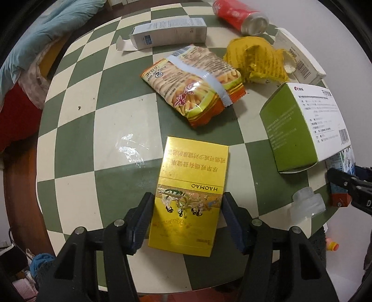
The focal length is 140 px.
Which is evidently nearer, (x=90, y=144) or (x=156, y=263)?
(x=156, y=263)

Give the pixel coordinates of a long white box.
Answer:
[167,33]

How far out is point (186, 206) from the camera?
11.6 cm

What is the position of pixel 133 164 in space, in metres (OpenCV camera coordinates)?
(-0.059, 0.008, 0.149)

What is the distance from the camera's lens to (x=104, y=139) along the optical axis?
159 mm

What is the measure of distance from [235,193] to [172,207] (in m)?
0.065

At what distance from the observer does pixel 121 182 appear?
5.62 inches

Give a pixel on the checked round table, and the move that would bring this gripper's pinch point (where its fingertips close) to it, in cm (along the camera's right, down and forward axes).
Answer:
(77, 144), offset (-15.8, -5.4, 2.8)

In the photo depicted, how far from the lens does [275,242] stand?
0.060 metres

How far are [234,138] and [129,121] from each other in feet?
0.419

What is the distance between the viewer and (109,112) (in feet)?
0.550

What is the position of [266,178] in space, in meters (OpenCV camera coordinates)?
(0.087, 0.023, 0.140)

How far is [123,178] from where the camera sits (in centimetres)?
14.4

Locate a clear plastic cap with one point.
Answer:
(306,204)

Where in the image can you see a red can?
(239,15)

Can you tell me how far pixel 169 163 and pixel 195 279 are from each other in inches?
5.01

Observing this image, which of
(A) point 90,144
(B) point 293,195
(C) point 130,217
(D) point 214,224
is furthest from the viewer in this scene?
(A) point 90,144

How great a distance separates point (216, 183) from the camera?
0.392 feet

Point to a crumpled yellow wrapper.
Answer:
(255,60)

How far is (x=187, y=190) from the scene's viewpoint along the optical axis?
4.70 inches

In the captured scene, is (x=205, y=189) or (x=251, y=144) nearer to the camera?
(x=205, y=189)

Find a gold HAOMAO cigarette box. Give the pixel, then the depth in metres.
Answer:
(191, 192), 0.118 metres

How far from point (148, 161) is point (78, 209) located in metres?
0.115
